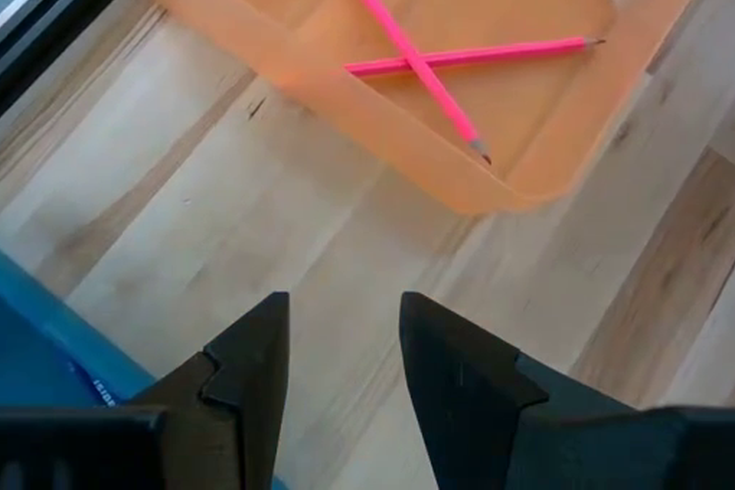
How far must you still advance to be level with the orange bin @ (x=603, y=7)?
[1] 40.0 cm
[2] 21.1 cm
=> 2
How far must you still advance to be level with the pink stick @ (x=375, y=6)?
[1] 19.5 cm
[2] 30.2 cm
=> 1
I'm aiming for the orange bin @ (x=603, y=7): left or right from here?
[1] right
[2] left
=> 1
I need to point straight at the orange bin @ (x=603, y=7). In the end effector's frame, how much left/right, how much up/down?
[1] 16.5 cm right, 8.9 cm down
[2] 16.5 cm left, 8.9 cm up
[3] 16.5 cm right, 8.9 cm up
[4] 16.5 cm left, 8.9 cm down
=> 3
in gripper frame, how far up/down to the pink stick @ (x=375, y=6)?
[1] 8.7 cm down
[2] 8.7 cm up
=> 2
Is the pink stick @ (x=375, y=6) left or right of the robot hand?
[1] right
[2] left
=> 1
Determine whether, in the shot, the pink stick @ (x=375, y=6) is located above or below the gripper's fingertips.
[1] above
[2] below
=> 1
